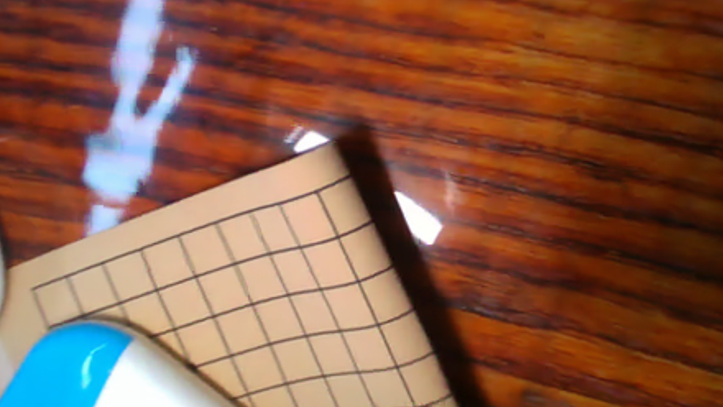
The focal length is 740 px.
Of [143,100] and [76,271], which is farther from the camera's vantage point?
[76,271]

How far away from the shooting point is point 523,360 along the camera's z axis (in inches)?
13.47

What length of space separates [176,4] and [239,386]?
187 millimetres

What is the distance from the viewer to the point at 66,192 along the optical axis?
388 millimetres

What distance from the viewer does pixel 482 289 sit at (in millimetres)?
340

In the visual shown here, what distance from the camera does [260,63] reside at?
1.129 feet

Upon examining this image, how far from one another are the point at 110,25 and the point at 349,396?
20.7cm

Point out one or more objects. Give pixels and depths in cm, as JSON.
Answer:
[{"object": "grid board", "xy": [255, 317], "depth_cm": 36.7}]

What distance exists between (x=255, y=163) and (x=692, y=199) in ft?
0.65

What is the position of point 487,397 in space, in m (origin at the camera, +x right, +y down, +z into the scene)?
(0.060, 0.094, 0.351)

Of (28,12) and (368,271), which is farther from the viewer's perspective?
(28,12)

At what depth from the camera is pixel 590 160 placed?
1.026ft

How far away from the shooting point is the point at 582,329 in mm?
331

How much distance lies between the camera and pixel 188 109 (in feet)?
1.18

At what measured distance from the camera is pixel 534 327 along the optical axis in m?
0.34

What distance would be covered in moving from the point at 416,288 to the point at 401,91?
9.2 centimetres

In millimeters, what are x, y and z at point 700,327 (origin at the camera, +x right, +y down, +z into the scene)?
(149, 55, 316)
